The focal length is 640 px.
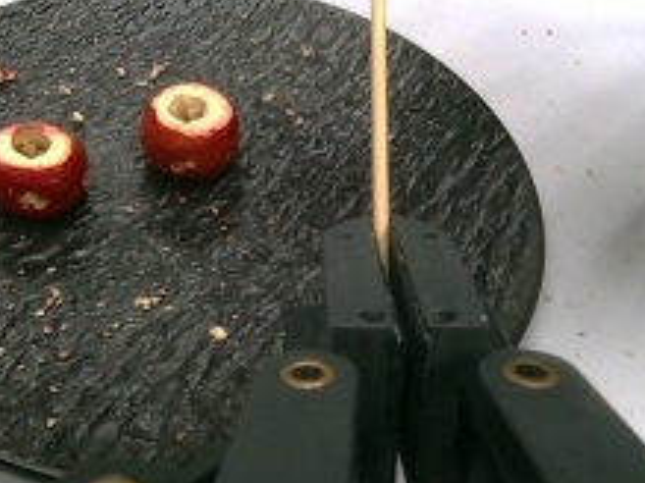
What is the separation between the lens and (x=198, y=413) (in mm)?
146

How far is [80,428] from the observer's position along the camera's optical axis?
0.137 meters

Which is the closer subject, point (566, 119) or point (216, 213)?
point (216, 213)

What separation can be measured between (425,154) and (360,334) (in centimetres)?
15.5

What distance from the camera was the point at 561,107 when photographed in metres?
0.285

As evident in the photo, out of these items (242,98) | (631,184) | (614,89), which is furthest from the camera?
(614,89)

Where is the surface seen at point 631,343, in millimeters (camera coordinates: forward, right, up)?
(203, 98, -32)

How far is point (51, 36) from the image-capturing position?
0.753 feet

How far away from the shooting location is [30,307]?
161mm

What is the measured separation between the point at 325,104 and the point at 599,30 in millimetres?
188

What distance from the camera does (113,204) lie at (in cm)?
19.3

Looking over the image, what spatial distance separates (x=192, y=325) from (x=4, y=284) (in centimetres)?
5.0

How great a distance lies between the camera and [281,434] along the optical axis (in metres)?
0.062

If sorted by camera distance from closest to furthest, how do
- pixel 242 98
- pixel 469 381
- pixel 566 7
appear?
pixel 469 381, pixel 242 98, pixel 566 7

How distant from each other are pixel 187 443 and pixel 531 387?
3.56 inches

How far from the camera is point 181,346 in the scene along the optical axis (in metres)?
0.163

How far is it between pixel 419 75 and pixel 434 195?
0.060m

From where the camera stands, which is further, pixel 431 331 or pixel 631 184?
pixel 631 184

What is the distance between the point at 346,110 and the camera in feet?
0.784

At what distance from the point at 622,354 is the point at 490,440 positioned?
152mm

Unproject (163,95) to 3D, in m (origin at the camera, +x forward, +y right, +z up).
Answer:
(0.200, -0.050, 0.046)

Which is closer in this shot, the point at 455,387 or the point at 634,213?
the point at 455,387

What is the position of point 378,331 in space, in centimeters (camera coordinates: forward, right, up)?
(7.8, 0.7, -1.1)
